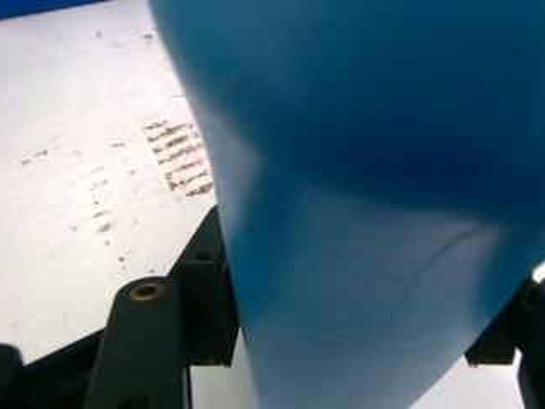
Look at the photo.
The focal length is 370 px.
**depth from camera for pixel (113, 368)
In cm, please. Just the number.**
5.3

**How far away from the viewer does pixel (169, 147) sit? In cm, please. Just the number.**
24.4

**which one closer to camera, pixel (53, 283) or pixel (24, 28)?**
pixel (53, 283)

**Is pixel (169, 224) at less than 51 centimetres from the camera? Return a boolean.**
True

**Looking at this photo, what's the depth of pixel (523, 339)? In cm, please. Just the number.**
7.0

**Next, the distance between pixel (169, 224) and pixel (169, 147). In cm, please. Just the number.**
6.1

**what depth is pixel (535, 331) at
In cm, please. Just the number.**
6.6

**What is the Euclidean distance between pixel (523, 339) and pixel (24, 28)? In cm, please. Just the number.**
40.8

